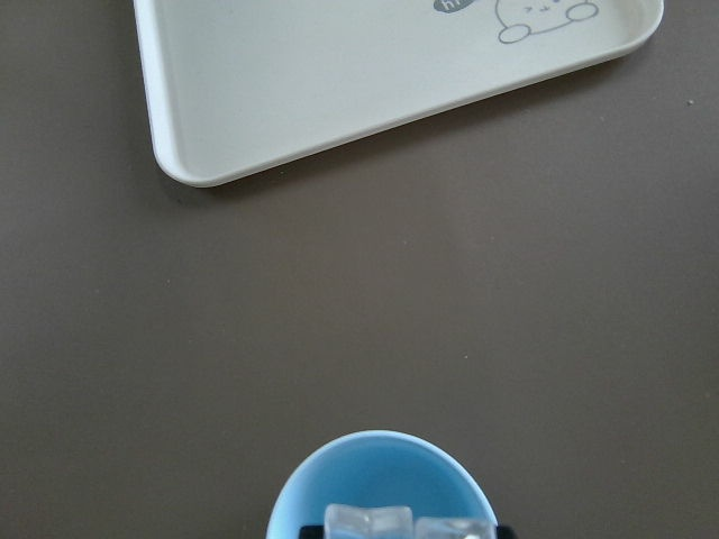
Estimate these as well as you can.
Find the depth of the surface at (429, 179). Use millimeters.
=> About 291 millimeters.
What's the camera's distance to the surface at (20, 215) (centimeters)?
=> About 33.1 centimeters from the camera.
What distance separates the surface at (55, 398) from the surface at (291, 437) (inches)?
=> Roughly 5.4 inches.
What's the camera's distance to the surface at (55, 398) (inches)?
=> Roughly 11.3 inches from the viewpoint.
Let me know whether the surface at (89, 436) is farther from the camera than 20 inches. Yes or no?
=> No
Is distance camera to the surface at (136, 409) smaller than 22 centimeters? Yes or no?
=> No
